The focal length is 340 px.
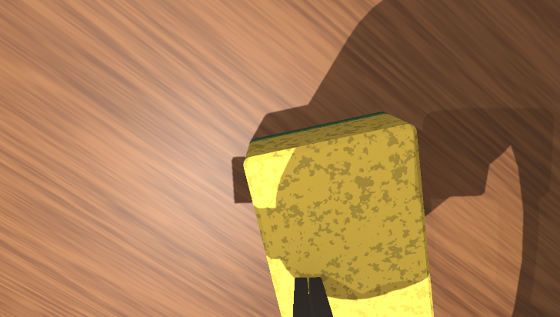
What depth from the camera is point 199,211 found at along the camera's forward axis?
0.181 meters

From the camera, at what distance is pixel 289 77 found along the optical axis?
163 mm

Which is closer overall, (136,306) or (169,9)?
(169,9)

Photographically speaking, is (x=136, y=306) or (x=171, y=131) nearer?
(x=171, y=131)

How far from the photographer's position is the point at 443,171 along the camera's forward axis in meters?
0.178

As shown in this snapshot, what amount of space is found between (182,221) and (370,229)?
99 mm

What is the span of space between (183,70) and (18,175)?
104 millimetres

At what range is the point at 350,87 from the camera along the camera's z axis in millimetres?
165

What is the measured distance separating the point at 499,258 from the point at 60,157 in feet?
0.799

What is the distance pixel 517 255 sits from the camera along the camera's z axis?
192 millimetres

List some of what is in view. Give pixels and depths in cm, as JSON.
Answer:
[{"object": "sponge", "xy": [348, 225], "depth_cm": 14.3}]

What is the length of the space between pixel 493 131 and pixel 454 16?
0.197 feet

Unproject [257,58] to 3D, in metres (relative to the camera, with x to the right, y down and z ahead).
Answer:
(-0.011, -0.047, 0.160)

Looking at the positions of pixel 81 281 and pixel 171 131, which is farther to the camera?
pixel 81 281

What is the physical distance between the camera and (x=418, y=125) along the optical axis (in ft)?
0.560

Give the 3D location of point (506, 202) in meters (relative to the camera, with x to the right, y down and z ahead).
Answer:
(0.120, 0.024, 0.183)

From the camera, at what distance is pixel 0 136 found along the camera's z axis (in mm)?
168

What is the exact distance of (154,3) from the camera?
15.3 centimetres
